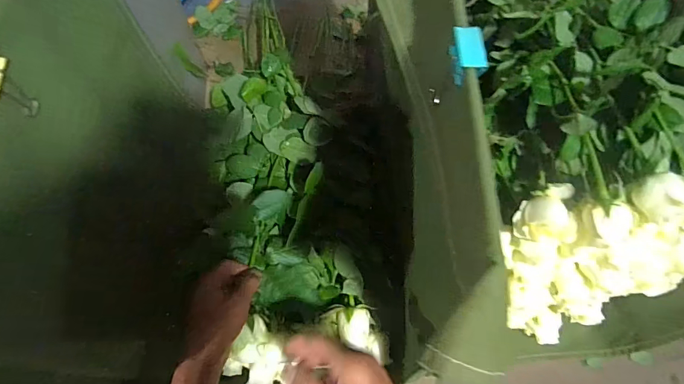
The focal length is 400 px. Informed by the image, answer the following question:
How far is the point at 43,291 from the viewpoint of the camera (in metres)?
0.304

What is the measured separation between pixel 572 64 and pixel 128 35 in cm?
48.0

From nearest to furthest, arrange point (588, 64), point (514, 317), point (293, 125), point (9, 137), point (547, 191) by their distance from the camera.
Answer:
point (9, 137)
point (547, 191)
point (588, 64)
point (514, 317)
point (293, 125)

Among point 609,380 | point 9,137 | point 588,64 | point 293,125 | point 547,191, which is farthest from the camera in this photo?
point 609,380

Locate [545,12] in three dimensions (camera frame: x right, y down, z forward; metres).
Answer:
(0.234, -0.208, 0.473)

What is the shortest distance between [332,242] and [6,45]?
0.390 metres

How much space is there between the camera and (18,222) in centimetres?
28.1

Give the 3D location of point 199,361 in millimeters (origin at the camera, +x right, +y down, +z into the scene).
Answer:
(-137, 162, 381)

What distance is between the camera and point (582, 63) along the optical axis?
46.4cm

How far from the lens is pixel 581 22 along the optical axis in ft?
1.539

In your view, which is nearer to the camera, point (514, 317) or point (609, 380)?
point (514, 317)

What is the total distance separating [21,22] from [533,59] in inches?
18.81

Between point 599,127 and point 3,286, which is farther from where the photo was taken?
point 599,127

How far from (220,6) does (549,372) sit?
1.275 metres

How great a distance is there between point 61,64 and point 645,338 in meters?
0.686

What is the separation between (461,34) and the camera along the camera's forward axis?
0.851 feet

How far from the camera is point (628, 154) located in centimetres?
40.0

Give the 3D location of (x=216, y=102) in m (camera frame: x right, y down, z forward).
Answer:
(-0.205, -0.145, 0.642)

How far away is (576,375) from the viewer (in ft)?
3.899

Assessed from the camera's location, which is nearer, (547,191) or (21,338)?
(21,338)

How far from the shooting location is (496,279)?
0.203m

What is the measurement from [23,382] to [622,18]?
2.167 feet

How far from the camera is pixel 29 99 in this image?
0.282m
